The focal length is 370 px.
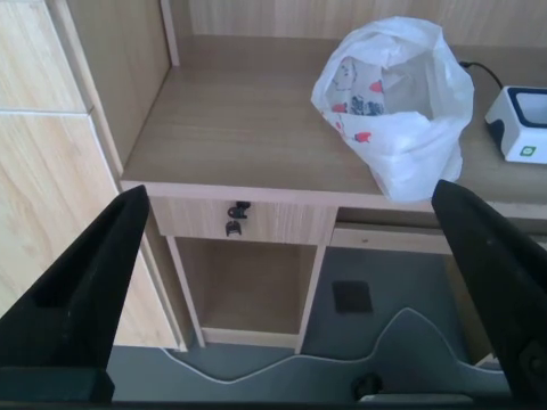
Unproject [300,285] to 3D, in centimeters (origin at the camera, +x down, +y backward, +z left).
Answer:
(20.9, -96.5, -6.7)

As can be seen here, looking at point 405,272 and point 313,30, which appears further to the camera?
point 405,272

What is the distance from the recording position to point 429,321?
111.2 centimetres

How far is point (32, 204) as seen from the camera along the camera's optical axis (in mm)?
561

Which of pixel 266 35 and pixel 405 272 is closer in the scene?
pixel 266 35

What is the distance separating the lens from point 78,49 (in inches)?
15.97

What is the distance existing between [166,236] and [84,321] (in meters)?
0.600

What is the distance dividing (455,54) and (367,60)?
0.263m

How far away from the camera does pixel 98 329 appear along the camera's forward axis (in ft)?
0.286

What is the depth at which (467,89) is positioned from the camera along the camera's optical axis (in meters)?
0.584

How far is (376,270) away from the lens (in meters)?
1.202

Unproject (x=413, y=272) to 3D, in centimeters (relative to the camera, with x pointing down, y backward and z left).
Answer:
(21.7, -120.5, -43.9)

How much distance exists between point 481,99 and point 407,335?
68.1 centimetres

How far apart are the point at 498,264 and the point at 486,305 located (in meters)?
0.013

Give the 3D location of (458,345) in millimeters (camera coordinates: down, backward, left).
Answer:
(399, -1076, -521)

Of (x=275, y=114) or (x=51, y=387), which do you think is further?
(x=275, y=114)

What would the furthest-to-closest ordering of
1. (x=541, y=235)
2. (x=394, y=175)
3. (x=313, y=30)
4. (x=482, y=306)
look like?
1. (x=313, y=30)
2. (x=541, y=235)
3. (x=394, y=175)
4. (x=482, y=306)

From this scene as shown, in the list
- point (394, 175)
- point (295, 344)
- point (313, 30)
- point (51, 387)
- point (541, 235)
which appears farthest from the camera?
point (295, 344)

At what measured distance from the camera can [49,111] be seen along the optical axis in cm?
44.2

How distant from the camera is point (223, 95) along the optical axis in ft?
2.201

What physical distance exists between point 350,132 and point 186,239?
0.386 metres

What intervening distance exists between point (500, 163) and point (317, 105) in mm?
295

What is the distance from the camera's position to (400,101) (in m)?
0.664
